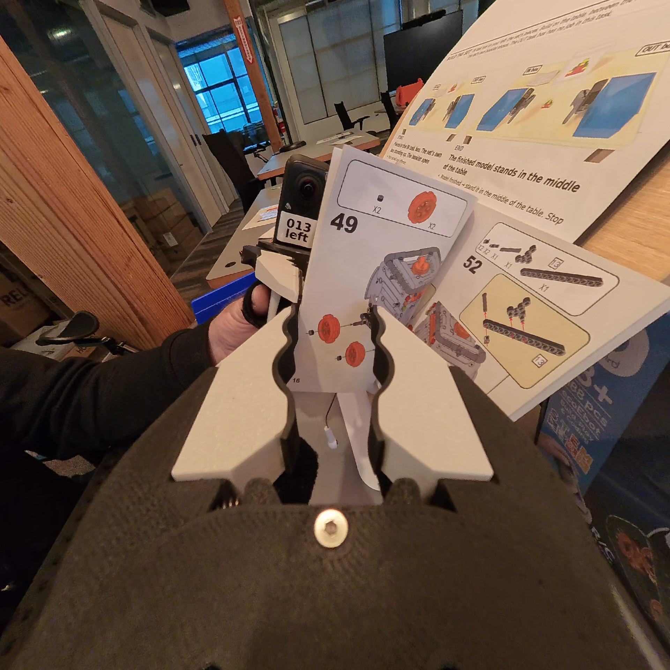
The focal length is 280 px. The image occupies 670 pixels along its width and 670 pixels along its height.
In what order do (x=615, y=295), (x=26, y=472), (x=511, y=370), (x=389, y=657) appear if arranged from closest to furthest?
(x=389, y=657), (x=615, y=295), (x=511, y=370), (x=26, y=472)

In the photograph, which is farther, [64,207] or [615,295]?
[64,207]

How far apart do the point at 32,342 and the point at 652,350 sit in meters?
3.195

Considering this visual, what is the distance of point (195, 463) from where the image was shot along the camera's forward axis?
6.4cm

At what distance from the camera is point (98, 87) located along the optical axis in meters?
2.992

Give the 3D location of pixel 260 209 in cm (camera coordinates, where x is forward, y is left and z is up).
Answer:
(133.1, 35.4, 59.5)

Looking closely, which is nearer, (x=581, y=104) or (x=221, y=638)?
(x=221, y=638)

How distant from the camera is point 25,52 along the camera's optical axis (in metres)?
2.368

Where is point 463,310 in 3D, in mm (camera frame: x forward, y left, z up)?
(156, -71, 14)

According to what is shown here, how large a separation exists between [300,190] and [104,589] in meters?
0.276

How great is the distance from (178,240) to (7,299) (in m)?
1.728

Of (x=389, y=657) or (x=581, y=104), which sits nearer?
(x=389, y=657)

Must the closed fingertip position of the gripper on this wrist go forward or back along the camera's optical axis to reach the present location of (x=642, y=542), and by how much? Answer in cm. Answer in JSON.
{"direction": "forward", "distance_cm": 2.6}

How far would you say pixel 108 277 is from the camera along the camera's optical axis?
25.92 inches

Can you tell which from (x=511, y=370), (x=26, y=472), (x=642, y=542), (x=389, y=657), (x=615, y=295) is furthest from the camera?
(x=26, y=472)

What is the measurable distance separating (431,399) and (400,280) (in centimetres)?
9.4

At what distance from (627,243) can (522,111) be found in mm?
117

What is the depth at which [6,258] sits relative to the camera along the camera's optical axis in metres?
2.200

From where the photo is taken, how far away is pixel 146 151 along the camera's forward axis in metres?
3.538

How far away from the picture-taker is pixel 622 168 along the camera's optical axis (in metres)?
0.112

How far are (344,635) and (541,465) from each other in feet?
0.175

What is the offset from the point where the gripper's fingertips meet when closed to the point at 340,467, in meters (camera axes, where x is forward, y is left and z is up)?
(0.184, -0.006, -0.173)

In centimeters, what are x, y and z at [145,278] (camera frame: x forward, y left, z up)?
(74.8, 50.5, 14.9)

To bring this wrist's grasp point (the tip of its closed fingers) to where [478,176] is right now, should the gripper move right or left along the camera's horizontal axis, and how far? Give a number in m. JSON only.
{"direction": "right", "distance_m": 0.093}

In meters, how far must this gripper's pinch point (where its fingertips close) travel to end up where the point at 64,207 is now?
0.736

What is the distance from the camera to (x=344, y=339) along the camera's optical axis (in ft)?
0.535

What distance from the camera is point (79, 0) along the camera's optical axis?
277.3 cm
